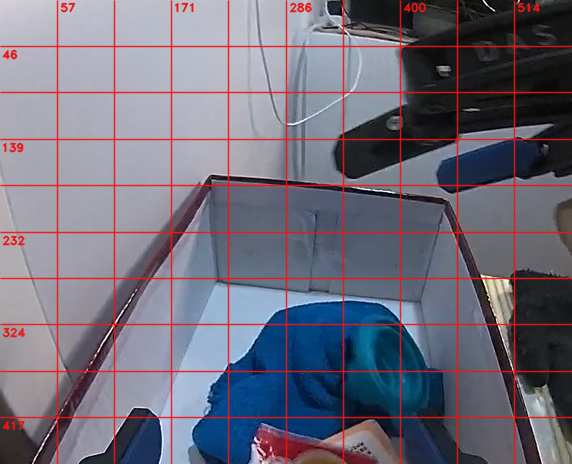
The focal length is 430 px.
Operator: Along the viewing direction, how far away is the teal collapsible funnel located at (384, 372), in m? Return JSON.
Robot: {"result_m": 0.240}
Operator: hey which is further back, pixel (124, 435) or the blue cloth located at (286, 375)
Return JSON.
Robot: {"result": "blue cloth located at (286, 375)"}
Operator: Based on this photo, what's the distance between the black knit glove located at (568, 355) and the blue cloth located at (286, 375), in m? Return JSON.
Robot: {"result_m": 0.233}
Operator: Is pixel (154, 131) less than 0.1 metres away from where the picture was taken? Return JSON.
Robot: {"result": false}
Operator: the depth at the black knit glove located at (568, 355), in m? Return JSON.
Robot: {"result_m": 0.280}
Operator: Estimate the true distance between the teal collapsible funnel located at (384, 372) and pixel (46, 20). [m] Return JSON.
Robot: {"result_m": 0.247}
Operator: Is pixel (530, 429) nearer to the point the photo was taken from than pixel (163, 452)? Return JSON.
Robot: {"result": true}
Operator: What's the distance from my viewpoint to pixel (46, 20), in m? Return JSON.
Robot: {"result_m": 0.121}
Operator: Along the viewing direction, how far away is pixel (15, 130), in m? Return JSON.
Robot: {"result_m": 0.119}
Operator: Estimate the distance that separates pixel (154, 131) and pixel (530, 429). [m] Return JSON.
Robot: {"result_m": 0.235}
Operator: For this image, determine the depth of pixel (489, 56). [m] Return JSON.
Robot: {"result_m": 0.093}
